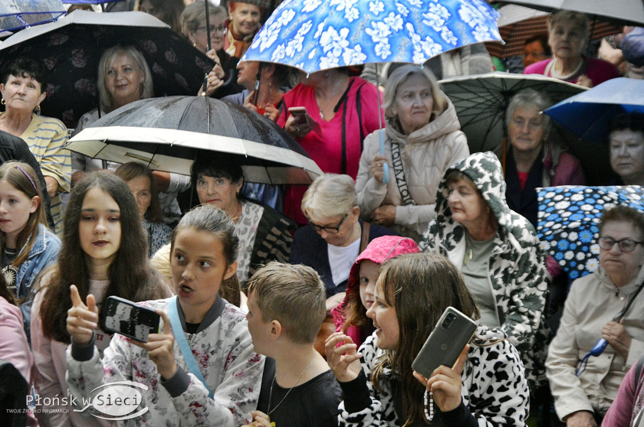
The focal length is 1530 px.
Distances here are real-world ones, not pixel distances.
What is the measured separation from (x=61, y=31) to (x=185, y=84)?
94 cm

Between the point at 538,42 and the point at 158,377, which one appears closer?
the point at 158,377

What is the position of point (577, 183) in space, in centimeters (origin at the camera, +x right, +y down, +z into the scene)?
(164, -19, 986)

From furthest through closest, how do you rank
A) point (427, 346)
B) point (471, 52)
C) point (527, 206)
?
point (471, 52) → point (527, 206) → point (427, 346)

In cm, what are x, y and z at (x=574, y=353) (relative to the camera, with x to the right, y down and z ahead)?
(136, 76, 829)

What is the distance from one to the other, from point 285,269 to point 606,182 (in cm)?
392

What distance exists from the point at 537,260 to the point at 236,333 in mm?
2619

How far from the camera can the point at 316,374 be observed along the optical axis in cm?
627

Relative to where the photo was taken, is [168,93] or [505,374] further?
[168,93]

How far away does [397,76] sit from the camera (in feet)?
33.7

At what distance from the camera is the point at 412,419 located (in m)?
5.71

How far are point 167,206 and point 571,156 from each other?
2875 millimetres

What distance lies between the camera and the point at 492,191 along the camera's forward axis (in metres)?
8.51

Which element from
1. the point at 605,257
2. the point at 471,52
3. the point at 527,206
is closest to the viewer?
the point at 605,257

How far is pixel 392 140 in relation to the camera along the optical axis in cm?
1023

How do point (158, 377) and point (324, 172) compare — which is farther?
point (324, 172)

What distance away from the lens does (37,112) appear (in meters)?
11.0

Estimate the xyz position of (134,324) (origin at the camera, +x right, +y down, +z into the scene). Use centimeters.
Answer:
(-67, 40, 549)

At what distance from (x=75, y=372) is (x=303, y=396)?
1029 mm

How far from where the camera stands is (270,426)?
5.73m

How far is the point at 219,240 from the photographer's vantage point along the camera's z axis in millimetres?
6457

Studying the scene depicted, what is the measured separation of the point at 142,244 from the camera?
23.8 feet

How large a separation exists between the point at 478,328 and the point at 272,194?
16.7ft
